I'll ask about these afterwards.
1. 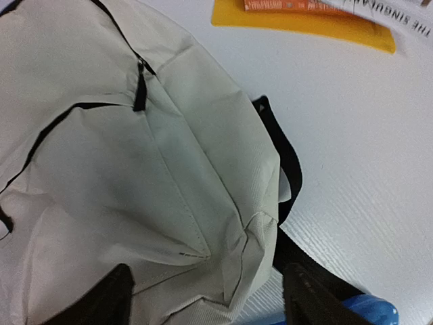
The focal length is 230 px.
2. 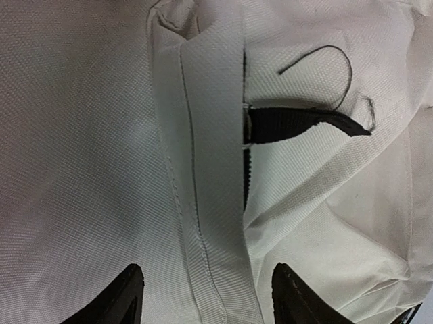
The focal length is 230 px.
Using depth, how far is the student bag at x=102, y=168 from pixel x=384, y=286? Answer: 238 mm.
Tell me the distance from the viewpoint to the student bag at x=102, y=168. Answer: 96 mm.
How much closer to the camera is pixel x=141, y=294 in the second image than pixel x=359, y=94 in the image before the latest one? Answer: 117 mm.
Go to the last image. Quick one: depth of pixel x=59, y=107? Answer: 86 mm.
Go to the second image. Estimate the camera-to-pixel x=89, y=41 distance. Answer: 86 mm.
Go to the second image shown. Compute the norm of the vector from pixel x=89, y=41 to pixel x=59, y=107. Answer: 33 mm.
